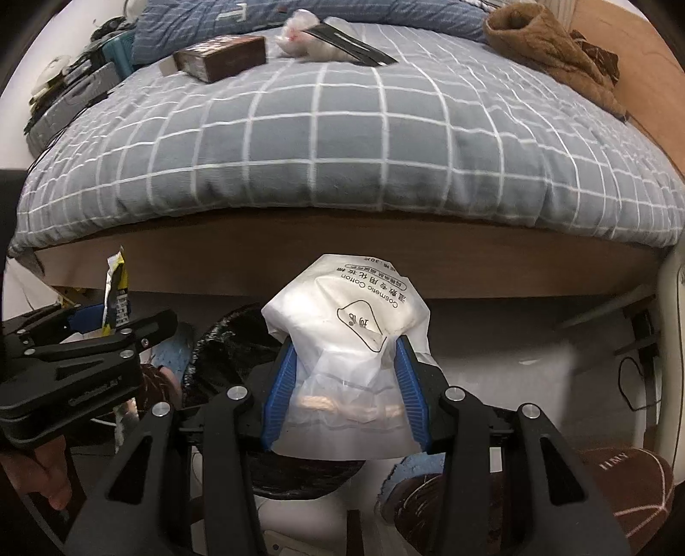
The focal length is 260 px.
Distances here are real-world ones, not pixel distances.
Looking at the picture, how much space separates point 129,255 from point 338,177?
323mm

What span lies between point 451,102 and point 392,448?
0.241 m

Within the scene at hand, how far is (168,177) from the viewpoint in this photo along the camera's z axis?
0.558 feet

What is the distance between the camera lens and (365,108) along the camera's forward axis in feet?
0.533

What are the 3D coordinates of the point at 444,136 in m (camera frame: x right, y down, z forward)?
(0.071, -0.105, 0.166)

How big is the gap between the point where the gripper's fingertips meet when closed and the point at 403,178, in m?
0.123

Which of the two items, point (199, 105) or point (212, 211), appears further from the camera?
point (212, 211)

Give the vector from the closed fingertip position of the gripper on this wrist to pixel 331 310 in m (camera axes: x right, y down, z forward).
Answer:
(-0.008, -0.023, -0.020)

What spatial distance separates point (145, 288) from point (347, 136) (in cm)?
43.9

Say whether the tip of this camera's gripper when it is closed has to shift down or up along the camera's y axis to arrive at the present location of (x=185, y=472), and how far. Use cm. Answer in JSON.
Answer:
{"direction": "down", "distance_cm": 2.2}

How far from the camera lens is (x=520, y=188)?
6.84 inches

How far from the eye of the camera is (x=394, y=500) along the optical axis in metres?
0.348

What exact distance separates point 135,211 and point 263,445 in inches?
9.57

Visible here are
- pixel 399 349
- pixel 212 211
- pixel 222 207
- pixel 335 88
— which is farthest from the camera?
pixel 212 211

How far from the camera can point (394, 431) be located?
9.6 centimetres

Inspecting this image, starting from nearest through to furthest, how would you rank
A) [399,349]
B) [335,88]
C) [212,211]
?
[399,349] < [335,88] < [212,211]

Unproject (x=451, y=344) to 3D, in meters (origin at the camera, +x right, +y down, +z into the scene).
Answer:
(0.248, 0.158, 0.587)

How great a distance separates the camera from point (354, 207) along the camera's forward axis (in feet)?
0.651

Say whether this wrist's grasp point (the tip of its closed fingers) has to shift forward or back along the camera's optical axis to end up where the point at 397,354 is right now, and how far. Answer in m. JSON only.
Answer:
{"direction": "back", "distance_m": 0.026}

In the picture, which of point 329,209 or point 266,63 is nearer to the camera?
point 329,209

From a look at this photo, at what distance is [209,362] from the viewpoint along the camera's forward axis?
0.352 m

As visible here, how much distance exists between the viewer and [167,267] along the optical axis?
30.9 centimetres

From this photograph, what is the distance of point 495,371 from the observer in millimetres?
551

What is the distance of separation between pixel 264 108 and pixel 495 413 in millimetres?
229

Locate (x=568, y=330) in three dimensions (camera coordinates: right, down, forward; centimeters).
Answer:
(67.1, 15.6, 58.6)

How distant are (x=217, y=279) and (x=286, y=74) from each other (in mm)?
276
